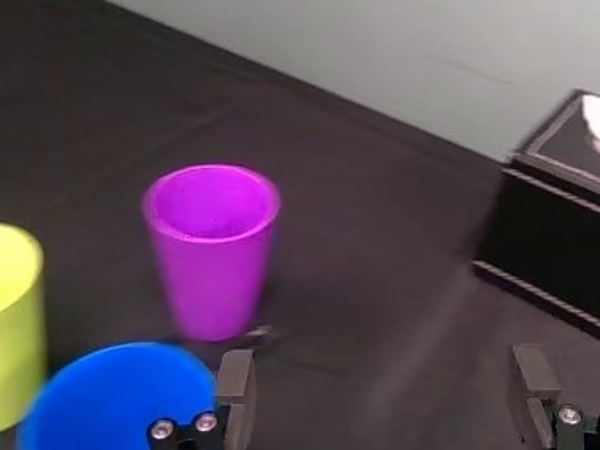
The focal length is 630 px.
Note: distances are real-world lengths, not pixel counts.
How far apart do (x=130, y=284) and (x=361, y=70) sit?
1.933 feet

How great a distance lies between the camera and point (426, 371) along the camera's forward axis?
1.141ft

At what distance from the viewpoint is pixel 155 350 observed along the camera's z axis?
248mm

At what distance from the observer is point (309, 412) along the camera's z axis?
0.324 metres

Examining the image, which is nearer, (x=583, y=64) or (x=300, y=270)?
(x=300, y=270)

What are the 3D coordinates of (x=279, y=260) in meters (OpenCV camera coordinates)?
(-0.013, 0.022, 0.410)

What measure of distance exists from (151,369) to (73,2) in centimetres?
60.1

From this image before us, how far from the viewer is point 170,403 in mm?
260

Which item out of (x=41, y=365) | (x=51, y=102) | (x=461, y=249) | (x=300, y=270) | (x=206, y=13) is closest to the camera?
(x=41, y=365)

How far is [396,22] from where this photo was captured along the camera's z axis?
809 mm

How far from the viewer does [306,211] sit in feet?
1.481

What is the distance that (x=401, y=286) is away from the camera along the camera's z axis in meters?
0.399

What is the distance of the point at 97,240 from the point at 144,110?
17.1 centimetres

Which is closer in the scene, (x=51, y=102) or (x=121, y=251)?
(x=121, y=251)

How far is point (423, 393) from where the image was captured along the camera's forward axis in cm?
33.7

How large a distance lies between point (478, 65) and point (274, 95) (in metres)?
0.316

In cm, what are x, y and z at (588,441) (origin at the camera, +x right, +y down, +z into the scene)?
(7.0, 5.2, 15.0)

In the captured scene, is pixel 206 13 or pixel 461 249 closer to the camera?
pixel 461 249

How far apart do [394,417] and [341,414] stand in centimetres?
2.8

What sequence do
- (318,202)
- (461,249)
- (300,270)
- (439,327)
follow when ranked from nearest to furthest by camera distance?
(439,327)
(300,270)
(461,249)
(318,202)

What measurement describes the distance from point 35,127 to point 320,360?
0.315m

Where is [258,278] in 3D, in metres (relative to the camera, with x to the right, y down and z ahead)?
(-0.021, 0.028, 0.339)

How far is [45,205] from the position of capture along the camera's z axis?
1.430ft
